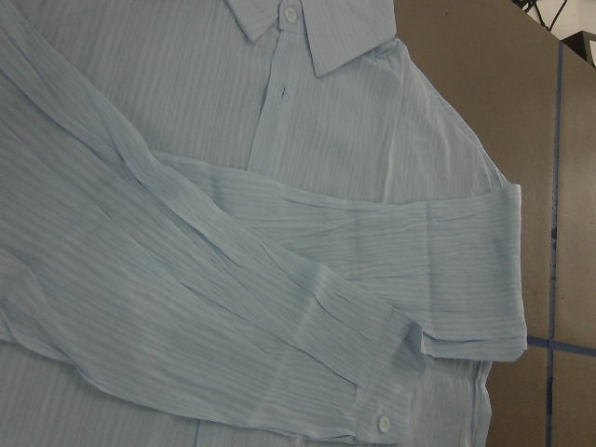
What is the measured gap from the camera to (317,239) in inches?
13.75

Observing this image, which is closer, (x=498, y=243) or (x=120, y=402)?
(x=120, y=402)

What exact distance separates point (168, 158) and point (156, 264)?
0.238 ft

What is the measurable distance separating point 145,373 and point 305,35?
0.290 m

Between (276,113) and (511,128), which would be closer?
(276,113)

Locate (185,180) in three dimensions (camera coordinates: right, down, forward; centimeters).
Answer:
(-7.8, -3.2, 29.9)

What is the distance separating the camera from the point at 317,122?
1.190 feet

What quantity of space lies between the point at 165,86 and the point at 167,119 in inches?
0.94

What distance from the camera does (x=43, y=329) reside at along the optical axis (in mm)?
246

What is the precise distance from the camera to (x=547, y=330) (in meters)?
0.499

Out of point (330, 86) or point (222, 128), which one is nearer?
point (222, 128)

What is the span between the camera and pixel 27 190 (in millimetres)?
252

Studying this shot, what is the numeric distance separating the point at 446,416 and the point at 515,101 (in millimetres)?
367

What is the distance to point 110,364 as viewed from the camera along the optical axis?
0.851ft

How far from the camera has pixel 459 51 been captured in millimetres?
472

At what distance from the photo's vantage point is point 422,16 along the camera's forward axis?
17.63 inches

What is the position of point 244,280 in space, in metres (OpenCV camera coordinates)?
(-0.039, 0.039, 0.311)

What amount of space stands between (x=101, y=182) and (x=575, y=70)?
63.8 centimetres

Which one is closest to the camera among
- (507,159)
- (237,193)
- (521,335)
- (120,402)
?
(120,402)

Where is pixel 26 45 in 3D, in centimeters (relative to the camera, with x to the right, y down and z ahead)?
(-16.4, -10.9, 26.0)

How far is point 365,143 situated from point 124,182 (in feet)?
0.684

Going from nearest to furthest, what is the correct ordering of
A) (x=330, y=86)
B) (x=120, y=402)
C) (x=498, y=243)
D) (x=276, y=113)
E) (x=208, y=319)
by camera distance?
(x=120, y=402) → (x=208, y=319) → (x=276, y=113) → (x=330, y=86) → (x=498, y=243)

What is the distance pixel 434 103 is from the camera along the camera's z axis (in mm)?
442
